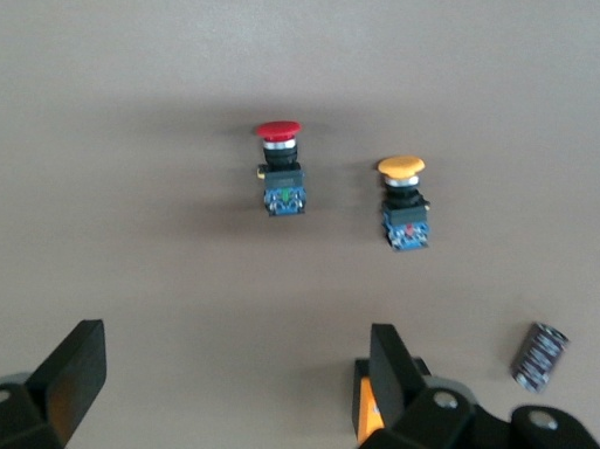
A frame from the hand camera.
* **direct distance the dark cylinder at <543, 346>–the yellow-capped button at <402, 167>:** 237mm
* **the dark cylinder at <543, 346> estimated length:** 65mm
